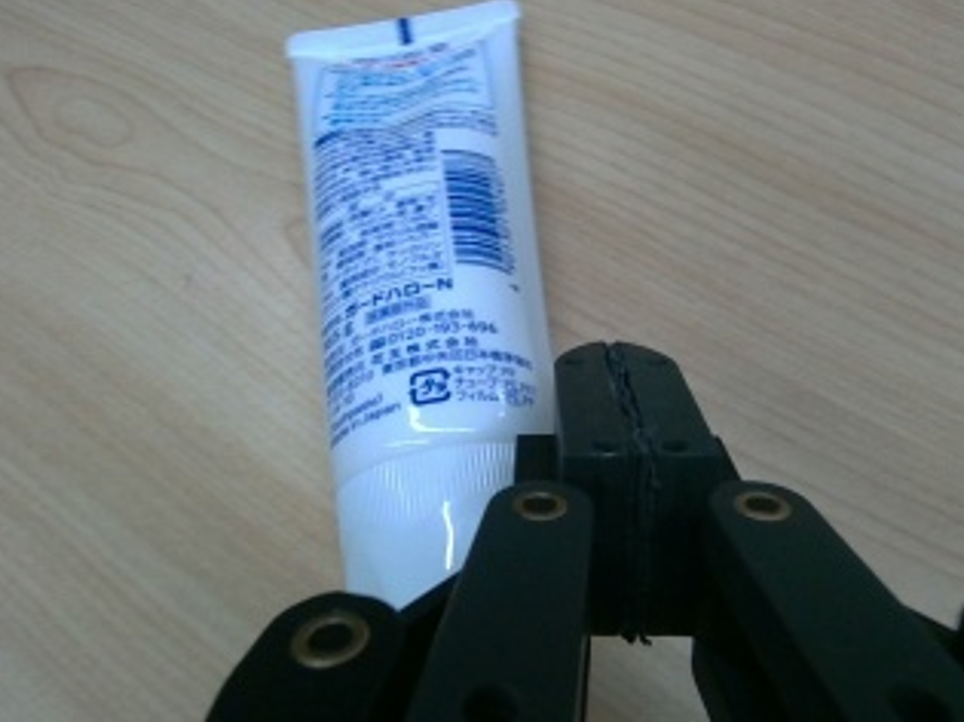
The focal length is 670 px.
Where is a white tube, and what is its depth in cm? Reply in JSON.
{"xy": [439, 368], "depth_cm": 12.2}
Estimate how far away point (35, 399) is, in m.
0.14
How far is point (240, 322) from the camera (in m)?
0.15
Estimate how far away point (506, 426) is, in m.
0.10
